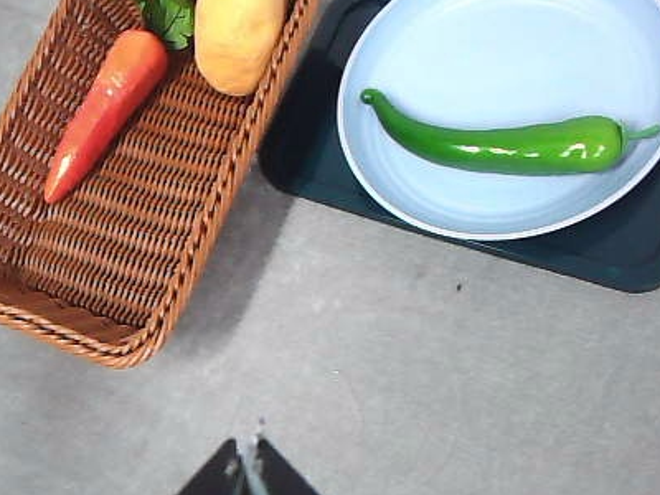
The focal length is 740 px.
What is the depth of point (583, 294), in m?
0.427
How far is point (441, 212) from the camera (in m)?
0.459
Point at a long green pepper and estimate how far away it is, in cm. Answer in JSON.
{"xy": [499, 142], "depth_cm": 43.4}
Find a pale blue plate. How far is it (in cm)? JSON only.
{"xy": [464, 45], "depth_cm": 48.6}
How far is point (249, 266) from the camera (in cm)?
49.8
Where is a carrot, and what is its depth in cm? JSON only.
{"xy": [108, 113], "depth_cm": 51.5}
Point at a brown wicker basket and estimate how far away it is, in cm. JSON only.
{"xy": [60, 259], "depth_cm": 52.4}
